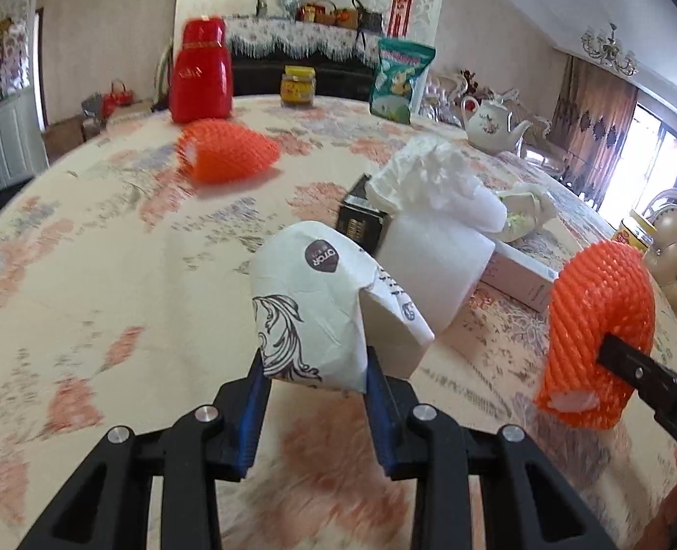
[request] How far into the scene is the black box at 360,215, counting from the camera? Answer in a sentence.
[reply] The estimated depth of the black box at 360,215 from the camera is 9.4 in.
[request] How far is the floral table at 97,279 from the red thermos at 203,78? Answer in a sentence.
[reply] The distance from the floral table at 97,279 to the red thermos at 203,78 is 19.2 in.
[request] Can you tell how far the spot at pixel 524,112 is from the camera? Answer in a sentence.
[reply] The camera sees the spot at pixel 524,112 at a depth of 151.0 in.
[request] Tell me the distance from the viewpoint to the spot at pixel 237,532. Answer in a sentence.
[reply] In camera coordinates, the spot at pixel 237,532 has a depth of 3.6 in.
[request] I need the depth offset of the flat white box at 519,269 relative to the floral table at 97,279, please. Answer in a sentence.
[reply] From the camera, the flat white box at 519,269 is more distant than the floral table at 97,279 by 2.1 in.
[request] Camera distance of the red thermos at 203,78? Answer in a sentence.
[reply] From the viewpoint of this photo, the red thermos at 203,78 is 18.1 in away.
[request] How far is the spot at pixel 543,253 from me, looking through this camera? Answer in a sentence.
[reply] Measured from the camera, the spot at pixel 543,253 is 13.3 in away.
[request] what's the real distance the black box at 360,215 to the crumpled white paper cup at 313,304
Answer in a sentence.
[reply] Measured point to point, the black box at 360,215 and the crumpled white paper cup at 313,304 are 5.8 in apart.
